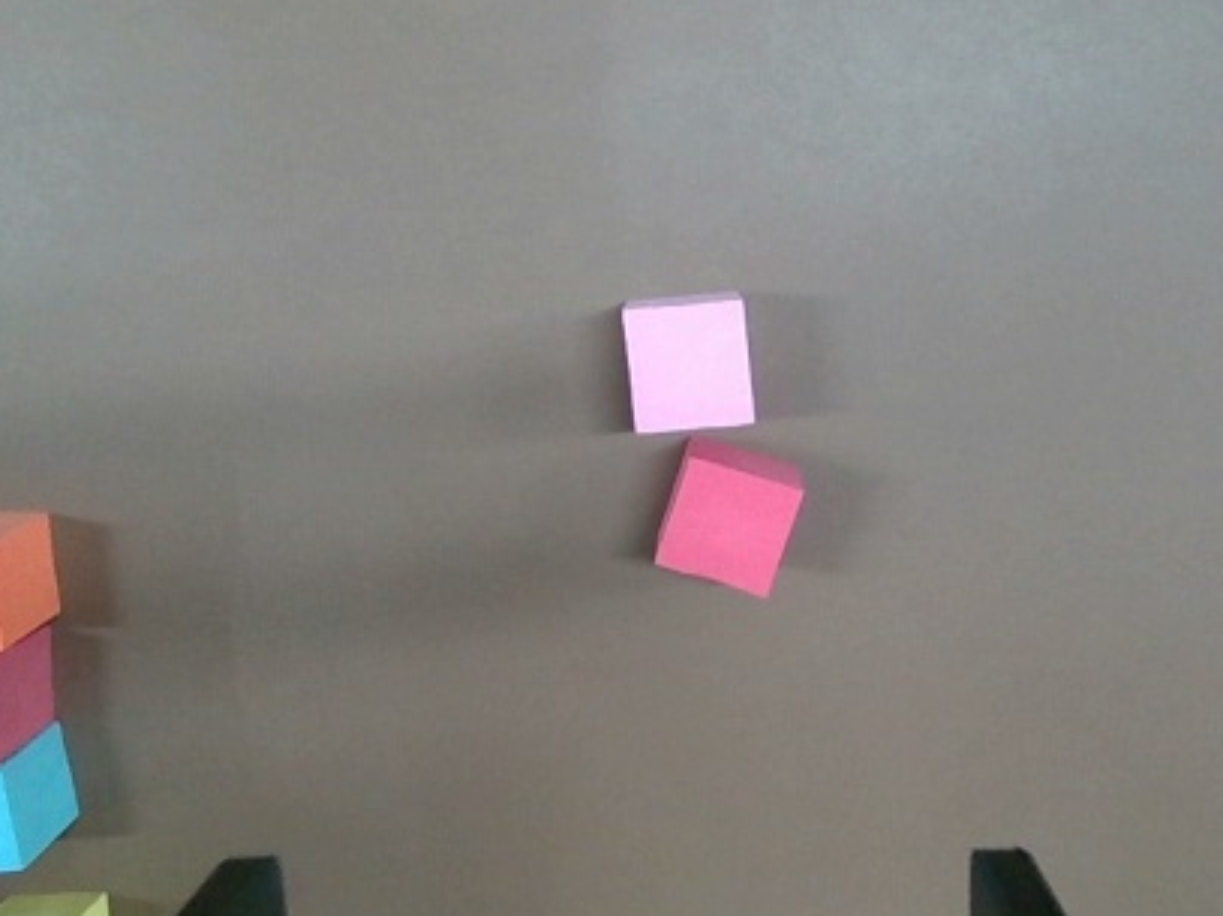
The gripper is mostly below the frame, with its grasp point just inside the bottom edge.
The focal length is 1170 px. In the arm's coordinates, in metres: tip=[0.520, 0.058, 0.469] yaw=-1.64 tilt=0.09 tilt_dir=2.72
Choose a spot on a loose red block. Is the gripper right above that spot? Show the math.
Loose red block: at (728, 518)
Where the gripper would land: (702, 404)
Error right in the image ≈ 0.012 m
Error up in the image ≈ -0.059 m
Image right, in the arm's axes = (cos(yaw), sin(yaw)) = (cos(-1.64), sin(-1.64)) = (-0.069, -0.998)
Image up, in the arm's axes = (-sin(yaw), cos(yaw)) = (0.998, -0.069)
Move = error right × image right + error up × image up = 0.012 × (-0.069, -0.998) + (-0.059) × (0.998, -0.069) = (-0.060, -0.008) m
Goal = tip + move = (0.520, 0.058) + (-0.060, -0.008) = (0.460, 0.050) m
Length of the move = √((-0.060)² + (-0.008)²) = 0.061 m
Lined up (within 0.02 m)? 0.061 ≥ 0.02, so no
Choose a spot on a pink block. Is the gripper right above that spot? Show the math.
Pink block: at (692, 361)
Where the gripper would land: (702, 404)
Error right in the image ≈ -0.004 m
Error up in the image ≈ 0.021 m
Image right, in the arm's axes = (cos(yaw), sin(yaw)) = (cos(-1.64), sin(-1.64)) = (-0.069, -0.998)
Image up, in the arm's axes = (-sin(yaw), cos(yaw)) = (0.998, -0.069)
Move = error right × image right + error up × image up = -0.004 × (-0.069, -0.998) + 0.021 × (0.998, -0.069) = (0.021, 0.003) m
Goal = tip + move = (0.520, 0.058) + (0.021, 0.003) = (0.541, 0.061) m
Length of the move = √(0.021² + 0.003²) = 0.021 m
Lined up (within 0.02 m)? 0.021 ≥ 0.02, so no
